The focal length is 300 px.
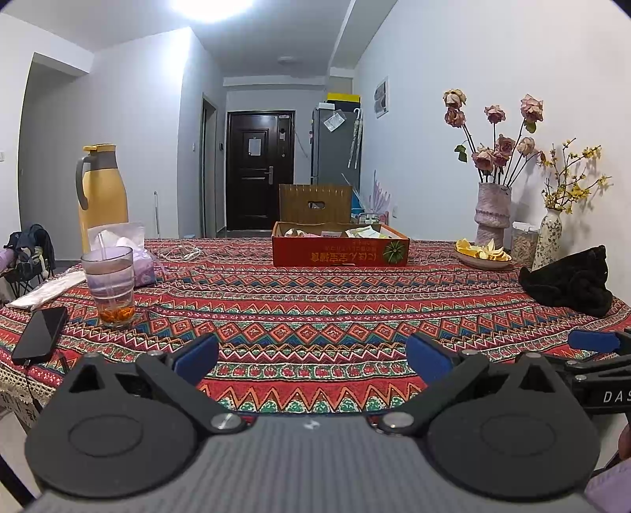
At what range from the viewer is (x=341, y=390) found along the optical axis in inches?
10.87

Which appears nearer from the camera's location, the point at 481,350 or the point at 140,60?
the point at 481,350

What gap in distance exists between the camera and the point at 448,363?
0.095 m

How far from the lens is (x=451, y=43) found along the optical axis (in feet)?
3.652

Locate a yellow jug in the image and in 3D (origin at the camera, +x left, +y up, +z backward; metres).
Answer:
(103,190), at (0.495, 0.171, -0.547)

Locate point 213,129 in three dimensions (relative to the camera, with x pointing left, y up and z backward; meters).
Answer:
(1.528, 2.030, -3.978)

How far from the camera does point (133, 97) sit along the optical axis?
2.365 meters

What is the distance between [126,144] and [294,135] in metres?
2.934

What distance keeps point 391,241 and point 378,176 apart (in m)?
2.147

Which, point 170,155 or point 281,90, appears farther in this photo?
point 281,90

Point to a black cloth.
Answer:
(568, 282)

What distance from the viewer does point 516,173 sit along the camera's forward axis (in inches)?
32.80

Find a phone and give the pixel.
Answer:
(40, 334)

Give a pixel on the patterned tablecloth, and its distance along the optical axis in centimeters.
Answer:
(316,308), 46.5 centimeters

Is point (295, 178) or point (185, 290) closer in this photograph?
point (185, 290)

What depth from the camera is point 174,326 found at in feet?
1.234

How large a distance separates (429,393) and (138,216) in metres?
3.335

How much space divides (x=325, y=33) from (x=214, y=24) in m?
1.290

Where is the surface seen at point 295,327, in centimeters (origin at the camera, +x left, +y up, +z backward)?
(2.5, -8.9, -40.0)

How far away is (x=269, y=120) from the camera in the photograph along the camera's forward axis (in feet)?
15.142

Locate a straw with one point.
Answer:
(101, 242)

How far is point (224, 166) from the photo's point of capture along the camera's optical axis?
4733mm

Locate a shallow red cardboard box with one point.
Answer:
[341,253]
